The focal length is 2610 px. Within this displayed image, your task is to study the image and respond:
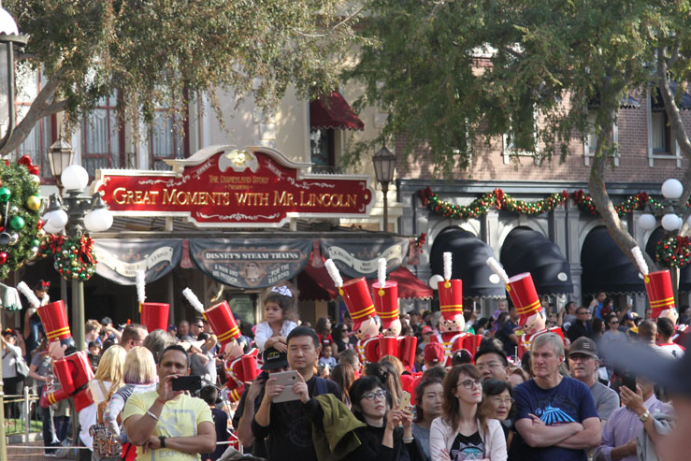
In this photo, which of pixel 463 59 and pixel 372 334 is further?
pixel 463 59

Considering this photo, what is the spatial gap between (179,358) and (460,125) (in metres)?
34.6

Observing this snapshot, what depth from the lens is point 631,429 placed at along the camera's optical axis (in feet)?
54.8

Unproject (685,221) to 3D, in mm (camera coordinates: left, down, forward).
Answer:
(-6586, -182, 50669)

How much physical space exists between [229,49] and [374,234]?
593 inches

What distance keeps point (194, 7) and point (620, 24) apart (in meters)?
11.4

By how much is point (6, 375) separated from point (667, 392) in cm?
3711

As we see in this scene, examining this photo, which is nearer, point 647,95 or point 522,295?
point 522,295

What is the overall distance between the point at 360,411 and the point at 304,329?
89 cm

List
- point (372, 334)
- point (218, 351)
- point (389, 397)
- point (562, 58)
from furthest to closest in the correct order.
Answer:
point (562, 58)
point (218, 351)
point (372, 334)
point (389, 397)

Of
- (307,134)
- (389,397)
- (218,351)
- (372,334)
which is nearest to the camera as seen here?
(389,397)

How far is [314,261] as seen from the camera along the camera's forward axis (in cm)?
5119

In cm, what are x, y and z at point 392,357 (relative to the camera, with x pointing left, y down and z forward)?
(-36, 98, 2010)

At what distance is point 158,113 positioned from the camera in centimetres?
5252

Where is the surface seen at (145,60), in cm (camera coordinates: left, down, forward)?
(285, -243, 3722)

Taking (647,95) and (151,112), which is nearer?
(151,112)

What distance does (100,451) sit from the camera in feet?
65.8

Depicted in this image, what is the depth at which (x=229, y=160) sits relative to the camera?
165 ft

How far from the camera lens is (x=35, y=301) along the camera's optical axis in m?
26.7

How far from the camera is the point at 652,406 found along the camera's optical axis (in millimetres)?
16591

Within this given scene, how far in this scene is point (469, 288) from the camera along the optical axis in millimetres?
54780

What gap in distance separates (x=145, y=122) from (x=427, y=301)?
1777 centimetres

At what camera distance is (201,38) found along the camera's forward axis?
124 ft
